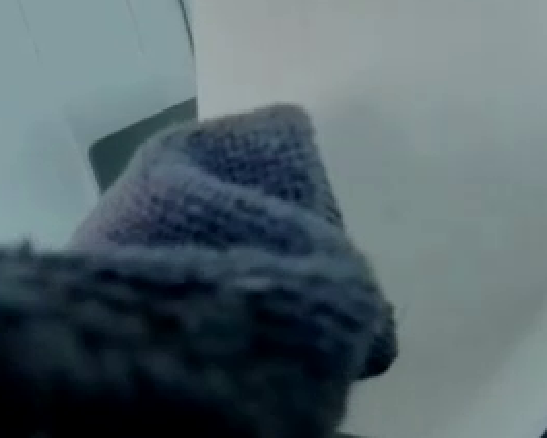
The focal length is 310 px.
Question: Find the depth of pixel column 126, row 46.
Answer: 63.8 cm.

Question: Find the depth of pixel column 29, row 131.
Answer: 41.4 cm.

Question: Find the depth of pixel column 168, row 89.
Answer: 79.6 cm.

Question: Find the depth of pixel column 112, row 158.
Answer: 43.6 cm.

Question: Find the depth of pixel column 106, row 52.
Answer: 57.9 cm.

Question: Find the depth of pixel column 23, row 50.
Answer: 38.9 cm.

Question: What distance separates pixel column 13, row 114 from the camera?
Answer: 38.2 cm.

